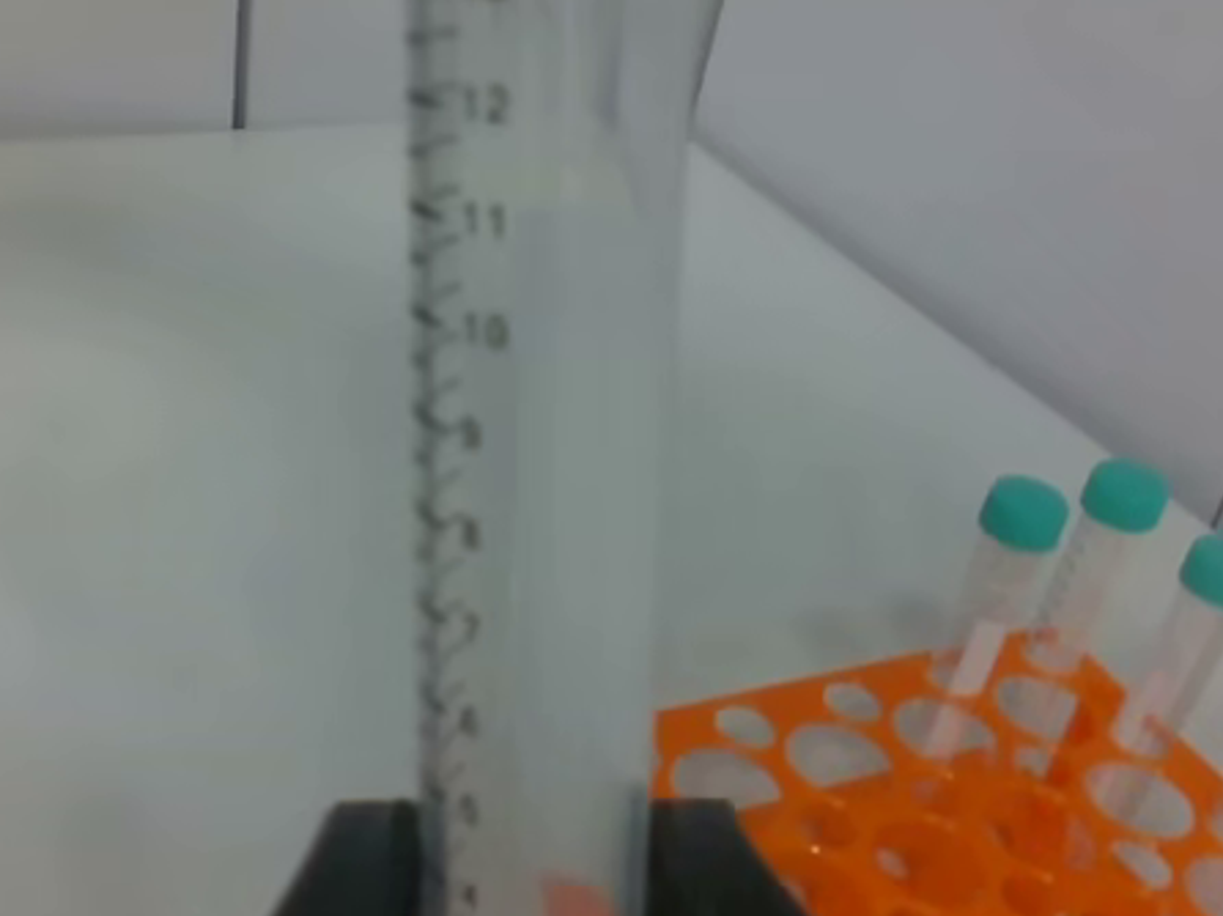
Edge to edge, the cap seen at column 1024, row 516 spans 2.1 cm.
